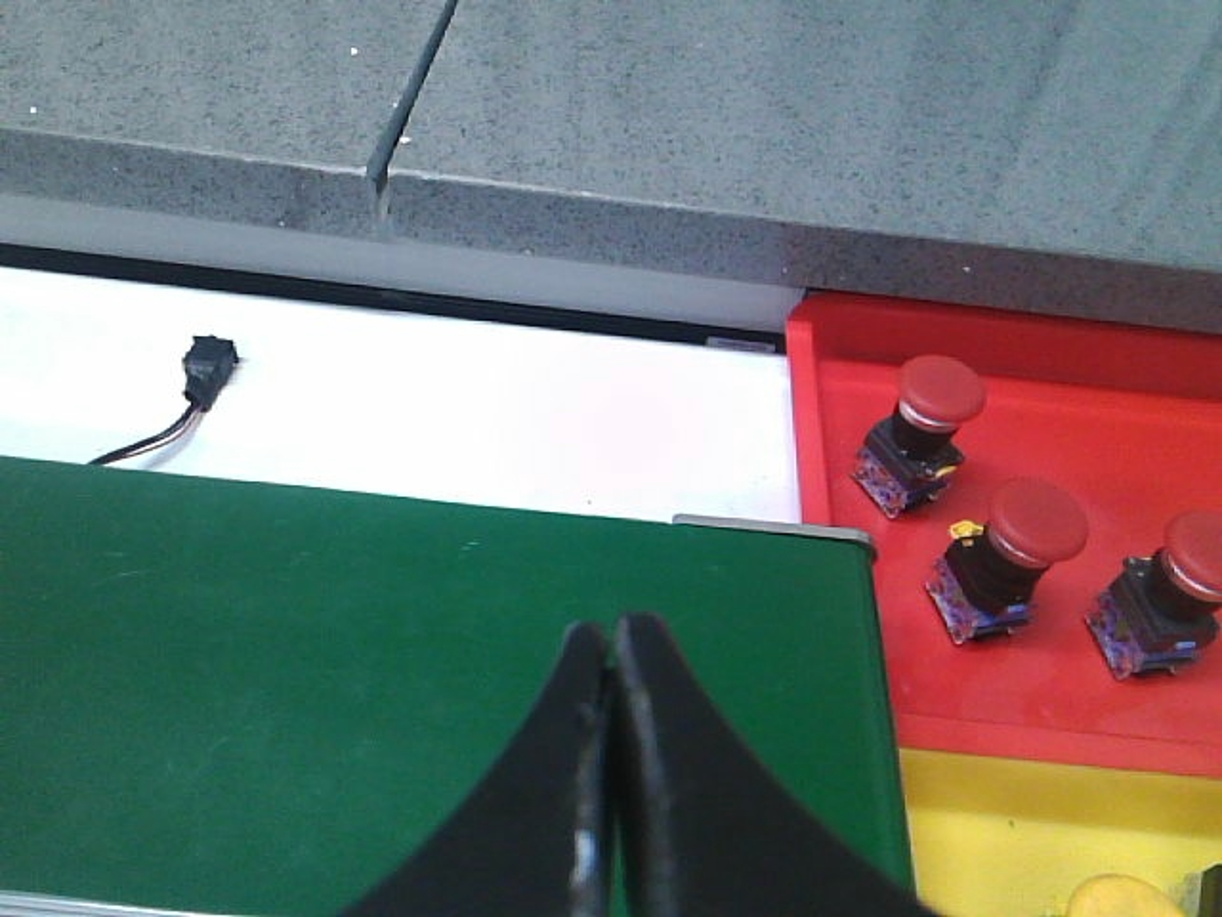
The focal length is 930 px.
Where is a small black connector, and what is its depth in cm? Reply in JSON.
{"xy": [210, 362], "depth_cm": 47.6}
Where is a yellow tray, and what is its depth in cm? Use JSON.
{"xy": [1007, 831], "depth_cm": 35.8}
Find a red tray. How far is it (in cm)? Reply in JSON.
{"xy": [1100, 409], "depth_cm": 51.2}
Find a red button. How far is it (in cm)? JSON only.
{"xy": [1037, 524], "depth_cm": 36.0}
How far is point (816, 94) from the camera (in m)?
0.535
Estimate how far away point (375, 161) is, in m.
0.459
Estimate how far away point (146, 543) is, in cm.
33.8
